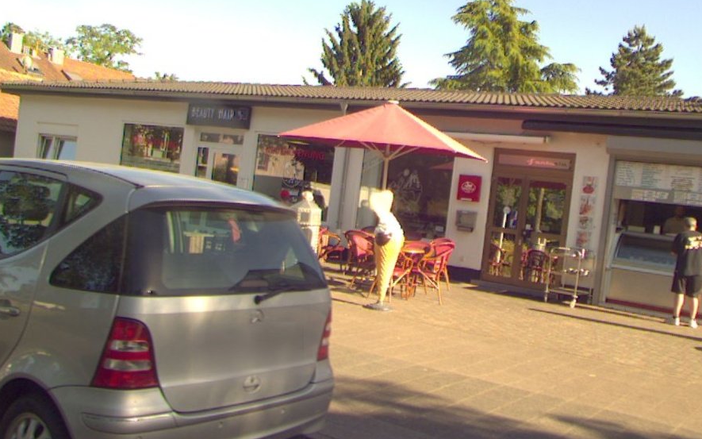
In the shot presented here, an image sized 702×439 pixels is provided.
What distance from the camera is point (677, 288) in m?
12.3

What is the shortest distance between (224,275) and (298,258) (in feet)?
1.77

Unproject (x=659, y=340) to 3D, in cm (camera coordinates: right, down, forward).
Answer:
(429, 161, 1064)

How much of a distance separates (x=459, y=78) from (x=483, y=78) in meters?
2.50

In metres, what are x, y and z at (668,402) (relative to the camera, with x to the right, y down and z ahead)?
(2.81, 1.56, 6.78)

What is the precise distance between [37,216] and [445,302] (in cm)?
859

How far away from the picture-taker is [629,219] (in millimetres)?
17011

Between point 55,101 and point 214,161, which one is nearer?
point 214,161

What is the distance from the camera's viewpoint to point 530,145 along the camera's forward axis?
14.6 meters

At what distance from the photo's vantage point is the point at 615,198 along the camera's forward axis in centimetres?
1369

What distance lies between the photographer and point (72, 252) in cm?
352

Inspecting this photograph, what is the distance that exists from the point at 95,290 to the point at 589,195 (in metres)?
11.8

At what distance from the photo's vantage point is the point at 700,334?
11.5 m

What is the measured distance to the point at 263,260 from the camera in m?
3.99

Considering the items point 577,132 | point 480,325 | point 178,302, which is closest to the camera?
point 178,302

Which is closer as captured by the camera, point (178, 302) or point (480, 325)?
point (178, 302)

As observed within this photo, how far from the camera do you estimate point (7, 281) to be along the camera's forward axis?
12.2 ft

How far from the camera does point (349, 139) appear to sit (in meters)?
12.4

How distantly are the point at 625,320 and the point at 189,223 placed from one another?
402 inches

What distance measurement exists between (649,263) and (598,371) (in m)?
6.01

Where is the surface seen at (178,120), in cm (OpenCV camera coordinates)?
(-431, -241, 2002)

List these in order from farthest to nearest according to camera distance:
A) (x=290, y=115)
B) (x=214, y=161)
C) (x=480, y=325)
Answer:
(x=214, y=161) > (x=290, y=115) > (x=480, y=325)

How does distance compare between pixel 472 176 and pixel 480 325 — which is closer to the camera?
pixel 480 325
